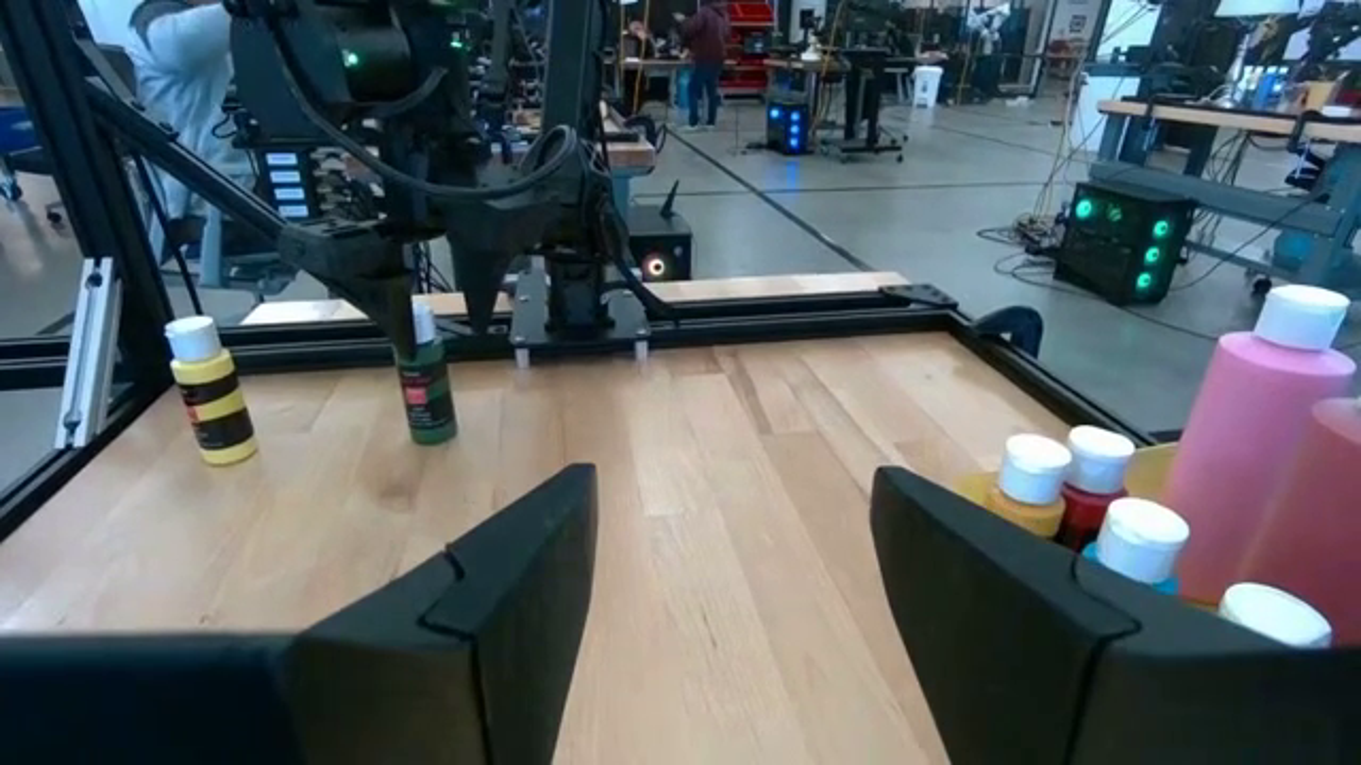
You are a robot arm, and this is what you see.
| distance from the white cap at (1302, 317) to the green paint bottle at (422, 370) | 484 millimetres. |
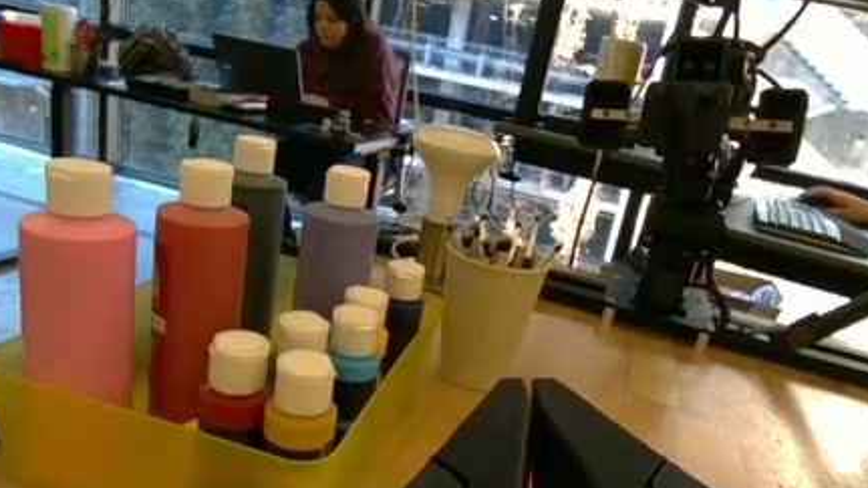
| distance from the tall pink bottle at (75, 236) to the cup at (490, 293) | 281 millimetres. |
